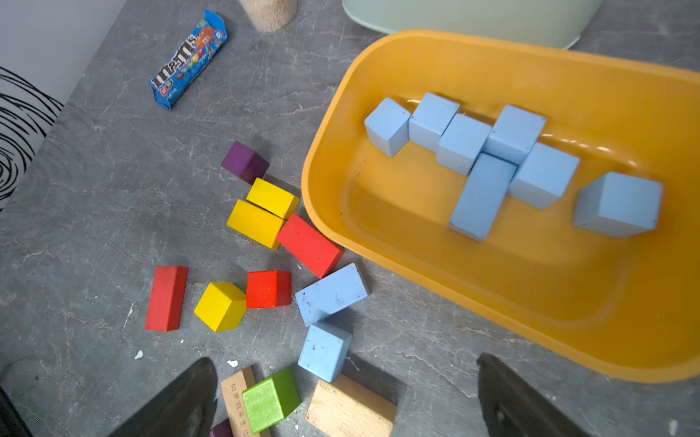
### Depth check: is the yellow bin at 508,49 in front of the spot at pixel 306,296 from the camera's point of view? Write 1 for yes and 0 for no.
1

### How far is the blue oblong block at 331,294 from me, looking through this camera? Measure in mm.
It's 224 millimetres away.

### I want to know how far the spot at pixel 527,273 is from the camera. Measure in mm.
The spot at pixel 527,273 sits about 202 millimetres away.

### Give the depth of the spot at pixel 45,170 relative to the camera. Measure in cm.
It's roughly 39.1 centimetres from the lens.

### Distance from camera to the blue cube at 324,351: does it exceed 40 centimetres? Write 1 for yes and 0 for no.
0

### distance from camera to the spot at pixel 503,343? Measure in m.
Somewhere near 0.199 metres.

